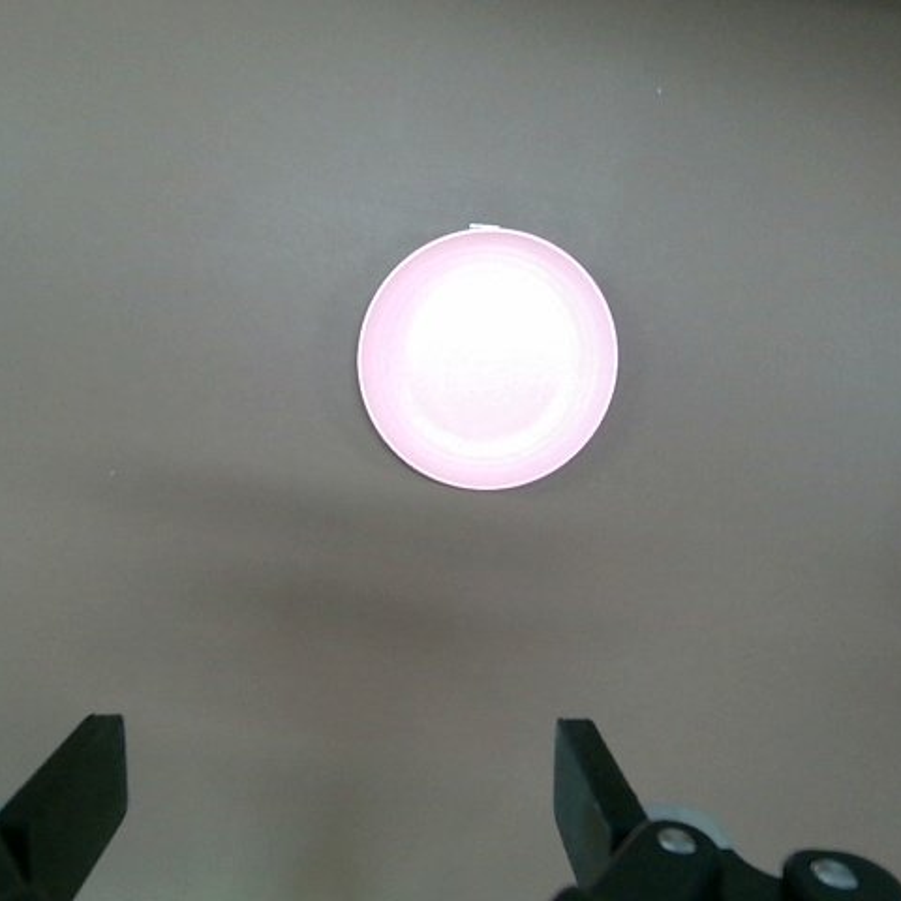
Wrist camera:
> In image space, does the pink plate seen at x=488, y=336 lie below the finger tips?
No.
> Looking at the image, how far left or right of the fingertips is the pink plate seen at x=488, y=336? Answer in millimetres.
88 millimetres to the right.
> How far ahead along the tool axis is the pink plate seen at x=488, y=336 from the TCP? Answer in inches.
About 16.4 inches.
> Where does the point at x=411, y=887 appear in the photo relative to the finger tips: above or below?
Below.
